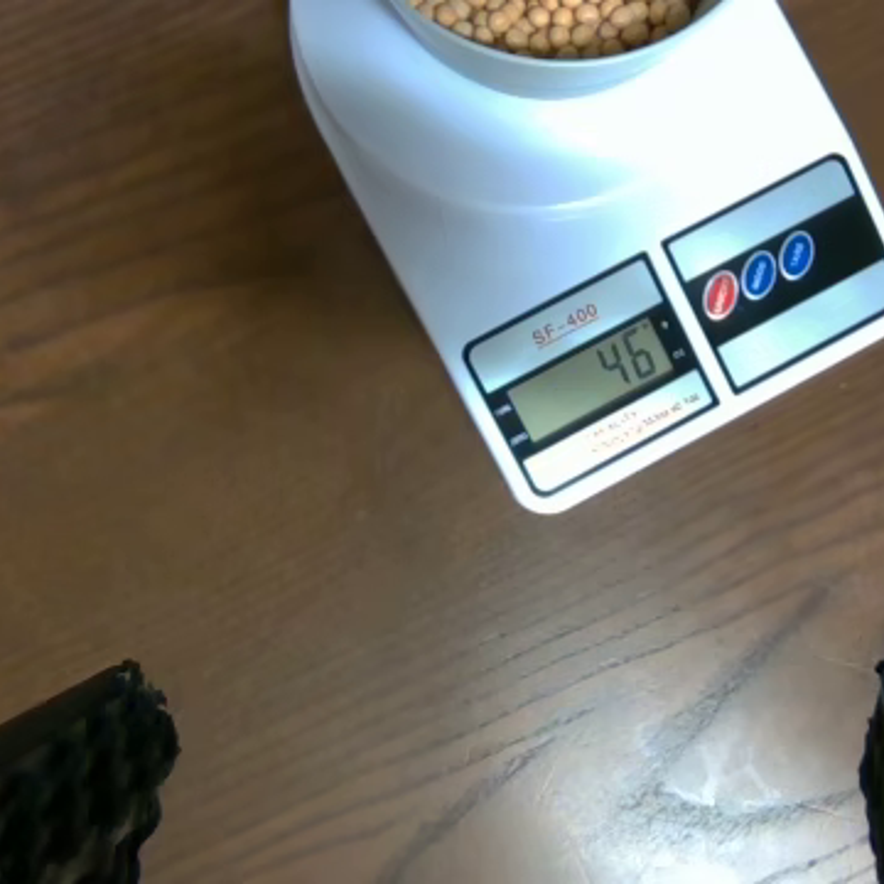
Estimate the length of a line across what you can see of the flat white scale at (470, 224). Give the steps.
True span ~ 15.1 cm
Edge pixels: (396, 273), (803, 54)
Span in pixels = sqrt((803 - 396)**2 + (273 - 54)**2) = 462 px
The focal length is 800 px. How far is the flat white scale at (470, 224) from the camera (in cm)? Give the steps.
Depth = focal length * true span / span in pixels = 800 * 15.1 / 462 = 26.1 cm
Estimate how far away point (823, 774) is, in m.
0.274
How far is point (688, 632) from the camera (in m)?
0.274
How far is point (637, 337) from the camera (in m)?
0.258
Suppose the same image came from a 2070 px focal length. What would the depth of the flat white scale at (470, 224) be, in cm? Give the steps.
Depth = focal length * true span / span in pixels = 2070 * 15.1 / 462 = 67.7 cm
